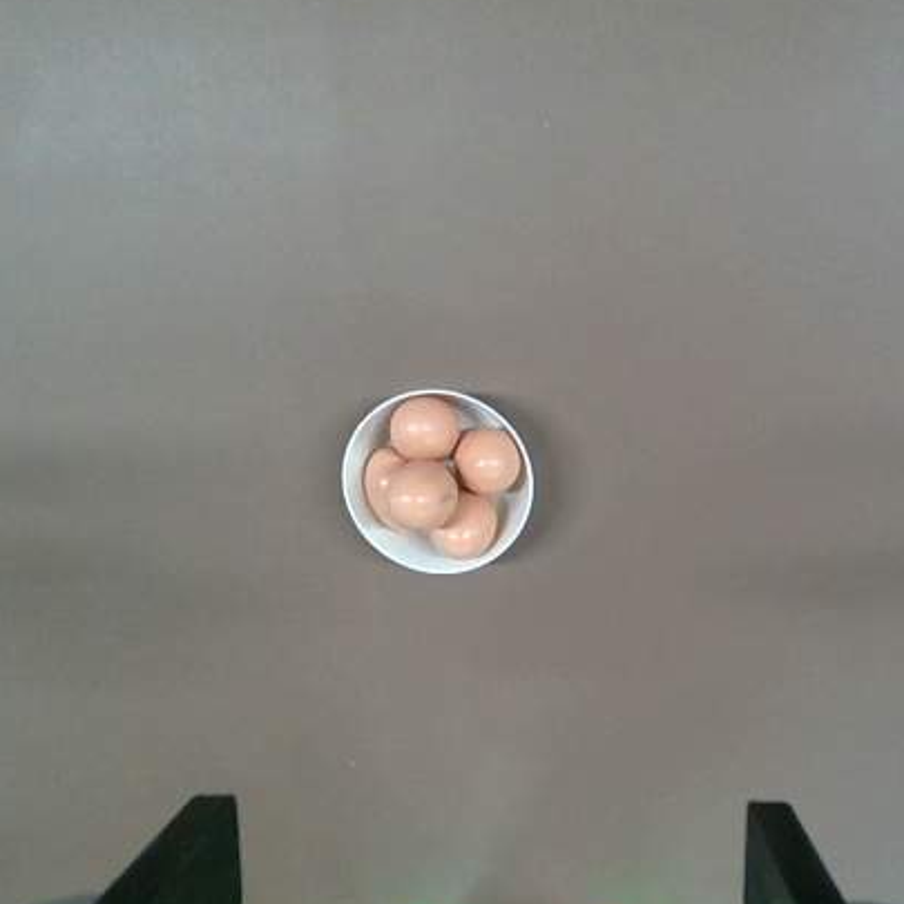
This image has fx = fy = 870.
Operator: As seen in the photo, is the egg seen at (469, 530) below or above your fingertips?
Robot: Above
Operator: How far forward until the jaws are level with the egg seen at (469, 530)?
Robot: Roughly 37.8 centimeters
